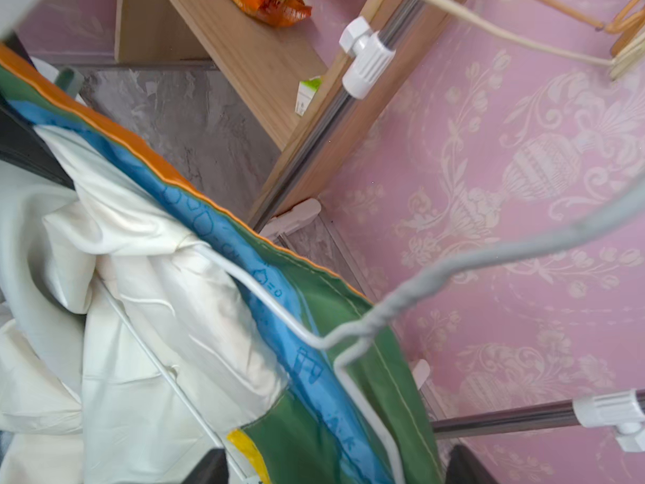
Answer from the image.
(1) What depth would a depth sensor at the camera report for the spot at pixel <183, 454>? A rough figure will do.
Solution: Somewhere near 24cm.
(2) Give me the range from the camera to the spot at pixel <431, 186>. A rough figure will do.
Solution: The spot at pixel <431, 186> sits about 61cm away.
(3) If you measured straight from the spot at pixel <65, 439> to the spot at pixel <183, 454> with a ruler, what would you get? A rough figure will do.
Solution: ~10cm
